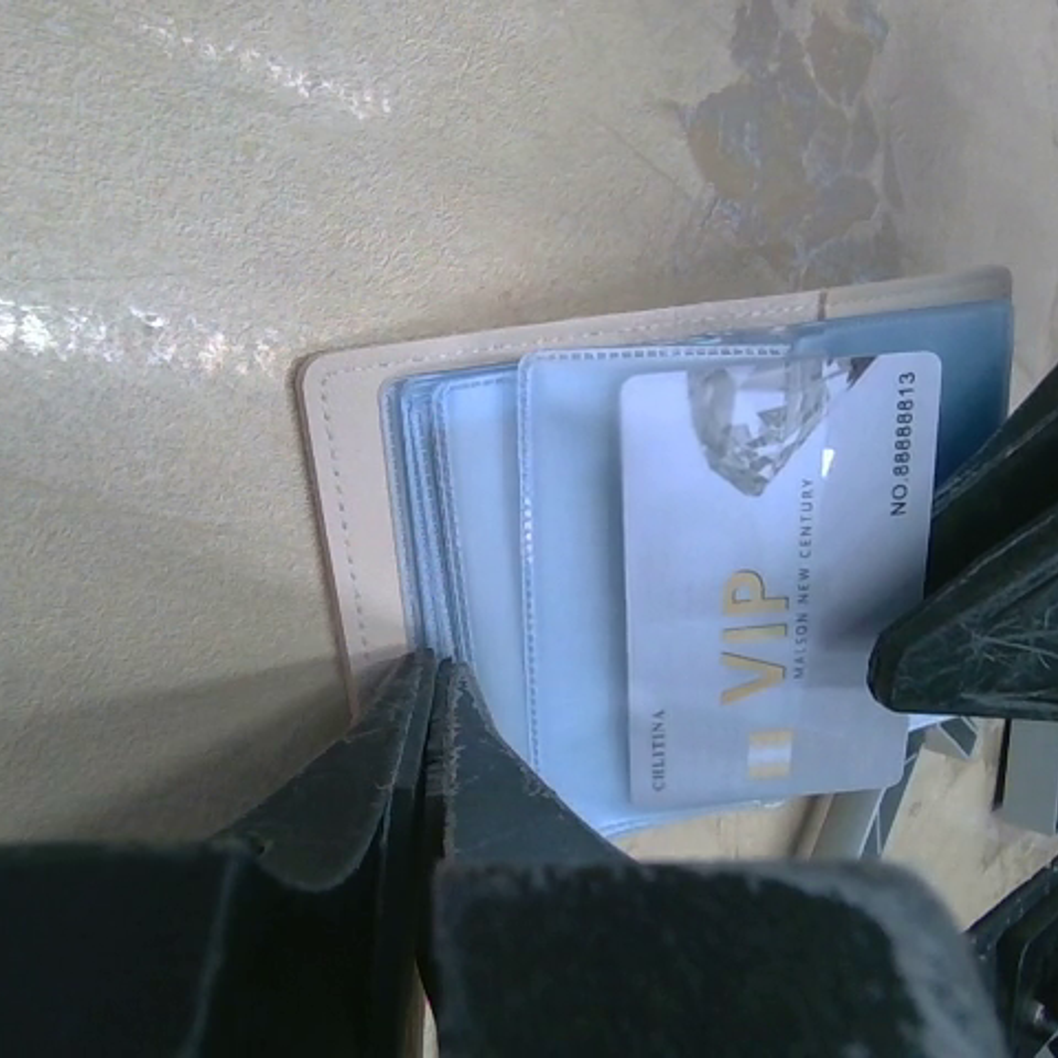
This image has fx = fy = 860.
Operator: Quick one: depth of the card in metres? Format: JSON
Robot: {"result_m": 0.145}
Operator: would the card be more than 0.1 m across
Format: JSON
Robot: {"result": false}
